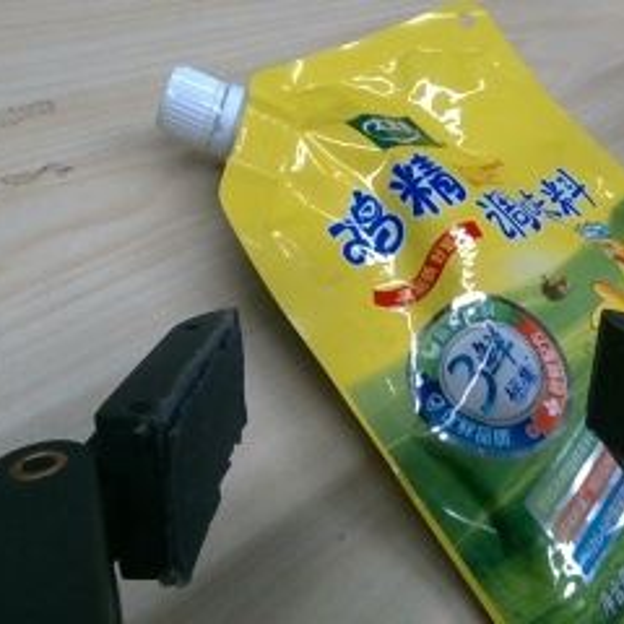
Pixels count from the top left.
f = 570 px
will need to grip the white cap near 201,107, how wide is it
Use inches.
roughly 0.8 in
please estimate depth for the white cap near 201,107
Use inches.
roughly 6.2 in
